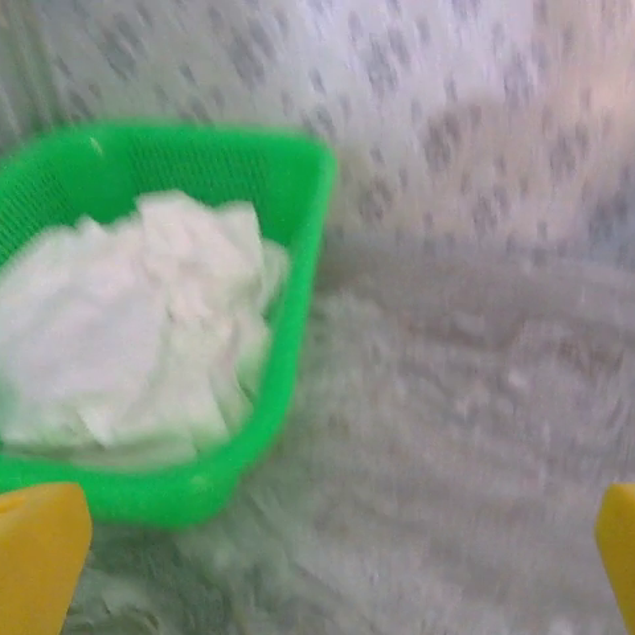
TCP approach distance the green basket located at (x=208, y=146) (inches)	17
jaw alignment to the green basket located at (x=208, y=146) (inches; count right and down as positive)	-5, 0
